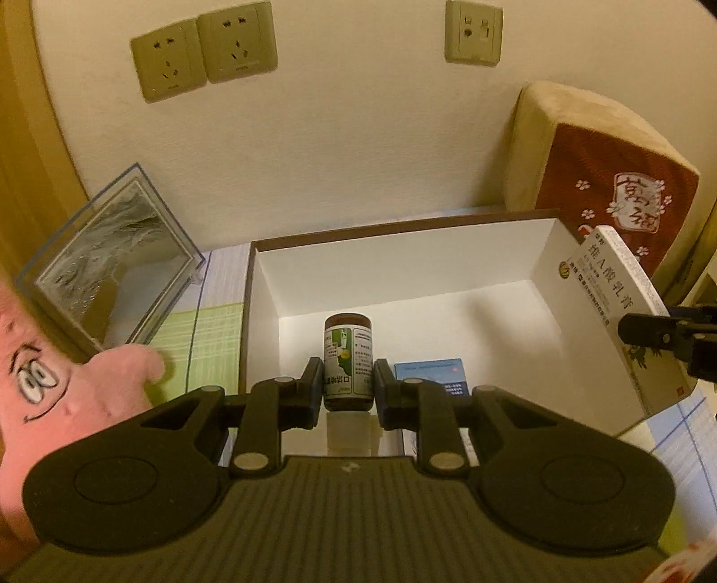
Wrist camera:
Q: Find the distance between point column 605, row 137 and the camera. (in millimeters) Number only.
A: 246
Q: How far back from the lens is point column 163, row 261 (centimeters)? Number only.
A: 38.9
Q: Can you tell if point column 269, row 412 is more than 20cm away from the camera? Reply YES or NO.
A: NO
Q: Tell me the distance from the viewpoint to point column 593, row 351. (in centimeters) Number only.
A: 29.1
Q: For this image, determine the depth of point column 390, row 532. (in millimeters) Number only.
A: 42
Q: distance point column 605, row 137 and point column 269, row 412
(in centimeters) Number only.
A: 38.0
